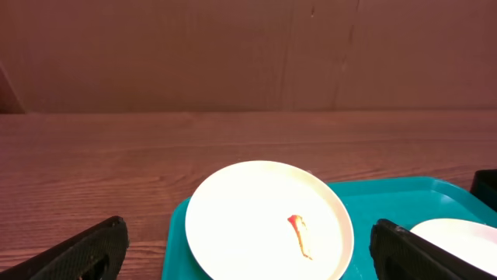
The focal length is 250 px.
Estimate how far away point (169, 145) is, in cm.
46.4
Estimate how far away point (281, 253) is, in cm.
27.4
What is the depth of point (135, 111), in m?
0.596
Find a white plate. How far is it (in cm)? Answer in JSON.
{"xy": [245, 199], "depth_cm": 32.6}
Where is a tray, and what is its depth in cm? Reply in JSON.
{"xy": [408, 201], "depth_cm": 35.8}
